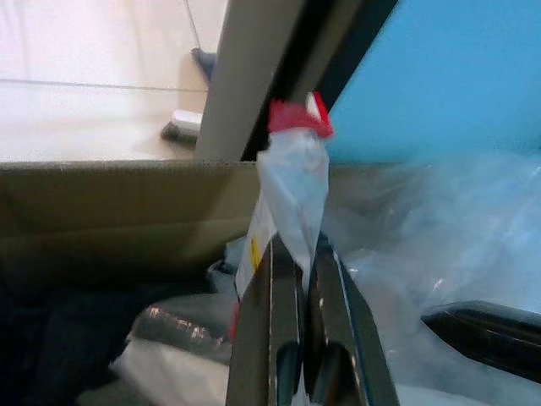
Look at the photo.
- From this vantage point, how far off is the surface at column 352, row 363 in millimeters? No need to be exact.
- about 62 mm
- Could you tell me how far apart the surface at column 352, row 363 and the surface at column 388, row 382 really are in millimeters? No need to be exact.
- about 7 mm
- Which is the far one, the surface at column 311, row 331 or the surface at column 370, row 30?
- the surface at column 370, row 30
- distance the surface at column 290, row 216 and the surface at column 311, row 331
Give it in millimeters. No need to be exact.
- about 26 mm
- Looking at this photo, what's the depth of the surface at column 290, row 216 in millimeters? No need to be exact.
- about 81 mm
